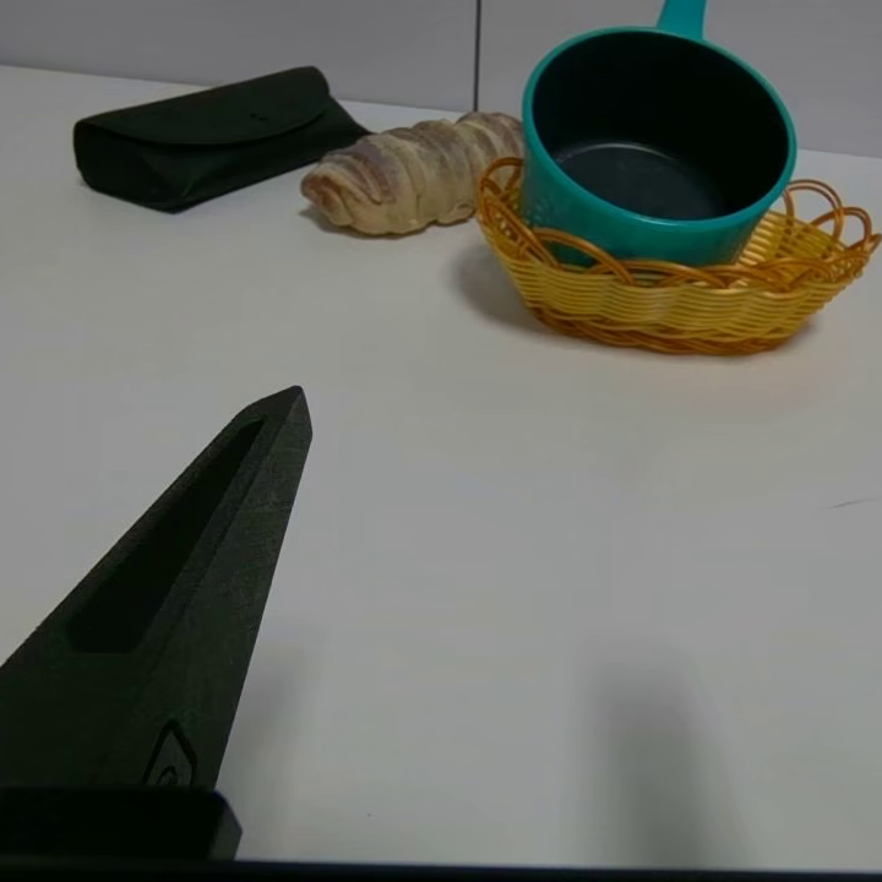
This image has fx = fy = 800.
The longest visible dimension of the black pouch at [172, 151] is 16.8 centimeters.
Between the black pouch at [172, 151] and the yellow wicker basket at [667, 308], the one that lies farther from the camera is the black pouch.
